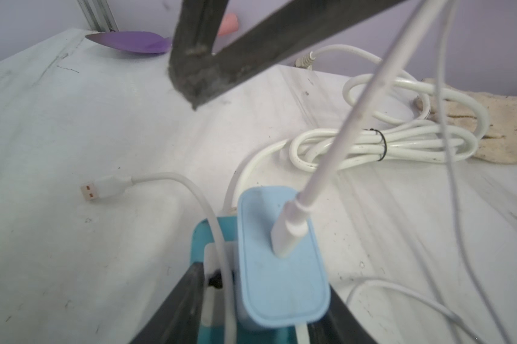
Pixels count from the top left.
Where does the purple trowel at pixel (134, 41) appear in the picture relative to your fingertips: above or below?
above
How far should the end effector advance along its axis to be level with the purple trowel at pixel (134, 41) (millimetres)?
275
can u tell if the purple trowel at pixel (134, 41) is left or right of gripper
left
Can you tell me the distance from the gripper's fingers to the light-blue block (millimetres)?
38
